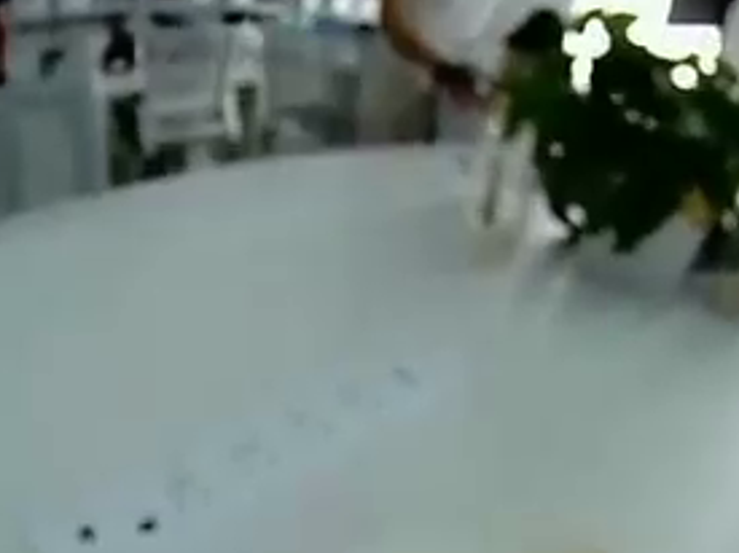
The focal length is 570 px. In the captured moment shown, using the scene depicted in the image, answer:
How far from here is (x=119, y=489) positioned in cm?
28.4

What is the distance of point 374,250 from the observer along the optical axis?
0.633 meters

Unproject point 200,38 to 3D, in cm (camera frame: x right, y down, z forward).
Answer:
(-81.9, -115.4, 248.8)

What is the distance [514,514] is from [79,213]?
0.677 metres

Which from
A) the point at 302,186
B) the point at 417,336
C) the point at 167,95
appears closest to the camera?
the point at 417,336

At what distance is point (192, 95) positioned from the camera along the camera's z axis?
2.519m

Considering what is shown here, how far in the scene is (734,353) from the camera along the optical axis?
0.501 meters

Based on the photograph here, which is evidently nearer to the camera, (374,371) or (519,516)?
(519,516)

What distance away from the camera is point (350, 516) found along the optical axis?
11.12 inches

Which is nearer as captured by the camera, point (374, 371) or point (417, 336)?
point (374, 371)

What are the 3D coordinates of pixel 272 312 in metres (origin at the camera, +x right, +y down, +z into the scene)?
(-0.082, 0.029, 0.482)

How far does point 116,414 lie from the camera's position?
34.4 centimetres

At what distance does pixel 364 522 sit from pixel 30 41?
474.0cm

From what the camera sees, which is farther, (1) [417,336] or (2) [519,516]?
(1) [417,336]

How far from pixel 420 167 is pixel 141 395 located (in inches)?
30.61

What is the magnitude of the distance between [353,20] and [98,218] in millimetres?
4742

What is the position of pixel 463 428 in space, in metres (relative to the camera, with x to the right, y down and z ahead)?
(0.061, 0.098, 0.358)

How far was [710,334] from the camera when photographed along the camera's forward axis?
1.752ft

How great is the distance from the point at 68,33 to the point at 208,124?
2404 mm

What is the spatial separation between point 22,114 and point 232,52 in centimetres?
203.1

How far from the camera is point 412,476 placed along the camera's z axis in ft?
1.028

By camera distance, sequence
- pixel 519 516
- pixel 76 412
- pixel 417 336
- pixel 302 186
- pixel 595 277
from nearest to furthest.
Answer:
1. pixel 519 516
2. pixel 76 412
3. pixel 417 336
4. pixel 595 277
5. pixel 302 186

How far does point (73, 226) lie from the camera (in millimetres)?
662
